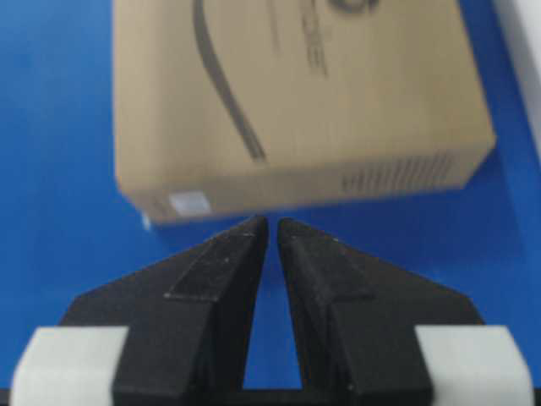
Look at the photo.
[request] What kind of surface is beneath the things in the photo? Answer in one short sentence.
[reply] They are on a plain blue surface.
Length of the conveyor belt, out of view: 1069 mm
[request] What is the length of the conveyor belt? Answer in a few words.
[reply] 1069 mm
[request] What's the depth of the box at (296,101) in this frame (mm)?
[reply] It's roughly 303 mm from the lens.
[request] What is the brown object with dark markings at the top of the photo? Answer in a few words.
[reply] A cardboard box
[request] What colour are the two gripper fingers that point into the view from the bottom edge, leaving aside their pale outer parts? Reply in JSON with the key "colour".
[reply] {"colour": "black"}
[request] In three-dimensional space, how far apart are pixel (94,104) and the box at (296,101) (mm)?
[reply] About 161 mm.
